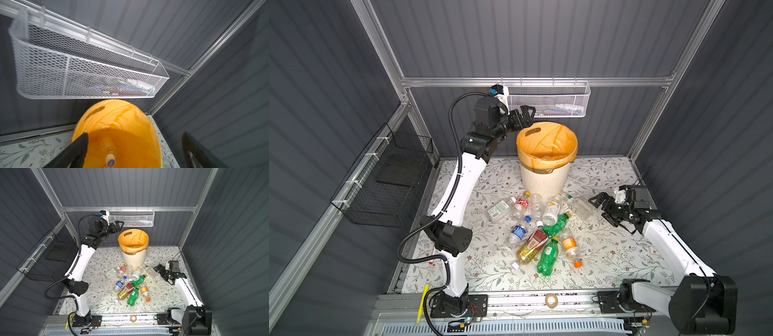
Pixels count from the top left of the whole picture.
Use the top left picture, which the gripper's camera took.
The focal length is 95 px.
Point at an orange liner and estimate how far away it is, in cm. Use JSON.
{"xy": [131, 130], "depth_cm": 41.4}
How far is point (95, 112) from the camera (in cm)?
32.3
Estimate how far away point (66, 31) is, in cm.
21.4
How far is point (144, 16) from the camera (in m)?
0.290
